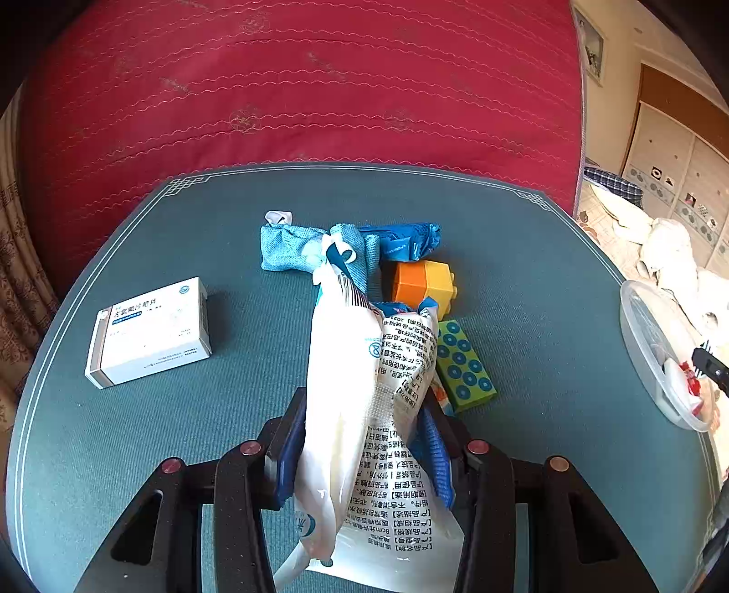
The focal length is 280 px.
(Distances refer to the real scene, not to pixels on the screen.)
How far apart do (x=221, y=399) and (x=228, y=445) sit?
29 millimetres

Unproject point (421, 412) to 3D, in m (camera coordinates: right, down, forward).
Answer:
(0.020, 0.034, 0.099)

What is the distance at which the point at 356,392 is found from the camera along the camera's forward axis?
8.8 cm

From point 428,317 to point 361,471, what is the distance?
2.51 inches

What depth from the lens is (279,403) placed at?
0.499 feet

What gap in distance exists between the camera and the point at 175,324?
154 millimetres

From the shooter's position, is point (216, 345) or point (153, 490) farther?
point (216, 345)

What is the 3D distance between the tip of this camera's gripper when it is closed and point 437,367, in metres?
0.056

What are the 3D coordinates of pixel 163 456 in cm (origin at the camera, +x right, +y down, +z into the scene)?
(-11.6, 7.7, 11.6)

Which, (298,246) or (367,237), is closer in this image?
(367,237)

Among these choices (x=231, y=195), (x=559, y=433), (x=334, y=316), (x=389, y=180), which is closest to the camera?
(x=334, y=316)

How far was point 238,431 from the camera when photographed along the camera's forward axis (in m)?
0.137

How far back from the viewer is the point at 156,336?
0.475 ft

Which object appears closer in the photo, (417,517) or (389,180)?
(417,517)

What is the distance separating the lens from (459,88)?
0.447 m

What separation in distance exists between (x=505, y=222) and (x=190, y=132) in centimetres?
60.0

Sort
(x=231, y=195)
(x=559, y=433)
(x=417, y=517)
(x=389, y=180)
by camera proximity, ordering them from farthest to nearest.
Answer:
1. (x=389, y=180)
2. (x=231, y=195)
3. (x=559, y=433)
4. (x=417, y=517)

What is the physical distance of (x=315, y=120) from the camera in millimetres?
450

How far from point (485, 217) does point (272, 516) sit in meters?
0.395

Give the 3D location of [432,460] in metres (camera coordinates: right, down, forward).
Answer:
(0.022, 0.046, 0.084)

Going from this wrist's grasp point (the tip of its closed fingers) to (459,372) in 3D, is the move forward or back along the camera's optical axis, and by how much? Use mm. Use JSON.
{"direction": "forward", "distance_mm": 31}

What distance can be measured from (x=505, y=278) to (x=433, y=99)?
18.96 inches

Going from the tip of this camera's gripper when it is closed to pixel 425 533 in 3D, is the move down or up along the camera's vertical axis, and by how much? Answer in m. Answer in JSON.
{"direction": "down", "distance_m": 0.032}

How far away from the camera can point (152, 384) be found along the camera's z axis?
144mm

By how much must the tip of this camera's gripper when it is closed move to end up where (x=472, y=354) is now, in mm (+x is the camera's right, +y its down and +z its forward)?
(68, -14, 41)

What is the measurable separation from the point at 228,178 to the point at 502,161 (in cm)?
60.9

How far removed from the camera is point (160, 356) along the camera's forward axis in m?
0.143
